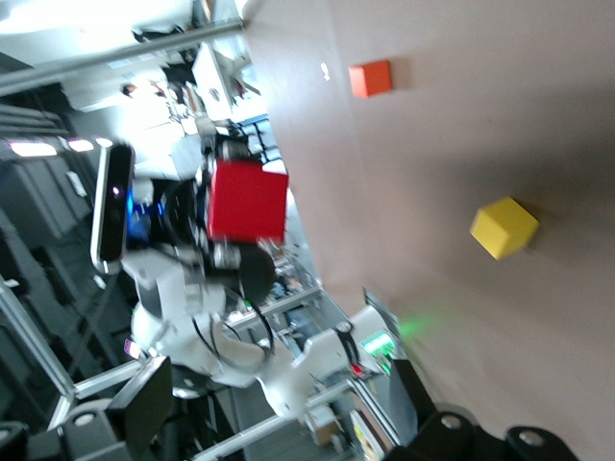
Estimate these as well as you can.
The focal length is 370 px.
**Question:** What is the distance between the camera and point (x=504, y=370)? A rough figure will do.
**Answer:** About 63 centimetres.

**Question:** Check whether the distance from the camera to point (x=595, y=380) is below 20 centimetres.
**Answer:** no

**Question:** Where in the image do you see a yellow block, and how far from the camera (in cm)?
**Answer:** (x=504, y=227), 45 centimetres

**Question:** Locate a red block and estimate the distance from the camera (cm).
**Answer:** (x=248, y=201), 26 centimetres

